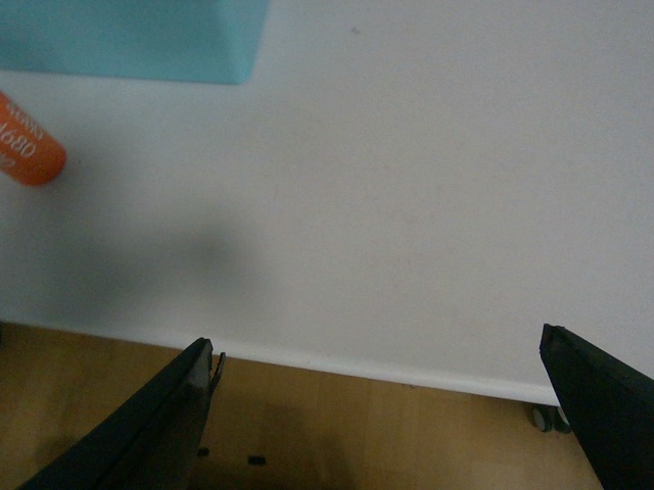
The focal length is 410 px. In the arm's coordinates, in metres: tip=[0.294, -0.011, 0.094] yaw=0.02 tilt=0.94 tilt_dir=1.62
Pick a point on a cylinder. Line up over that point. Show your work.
Cylinder: pixel (26, 148)
Going straight down, the gripper lands at: (344, 420)
Error right in the picture ≈ -0.238 m
Error up in the picture ≈ 0.168 m
Picture right, in the arm's axes = (cos(yaw), sin(yaw)) = (cos(0.02), sin(0.02)) = (1.000, 0.020)
Picture up, in the arm's axes = (-sin(yaw), cos(yaw)) = (-0.020, 1.000)
Move = error right × picture right + error up × picture up = -0.238 × (1.000, 0.020) + 0.168 × (-0.020, 1.000) = (-0.241, 0.163) m
New position = tip + move = (0.294, -0.011) + (-0.241, 0.163) = (0.053, 0.152) m
Distance to move = √((-0.241)² + 0.163²) = 0.291 m
Lined up to begin with (within 0.02 m)? 0.291 ≥ 0.02, so no
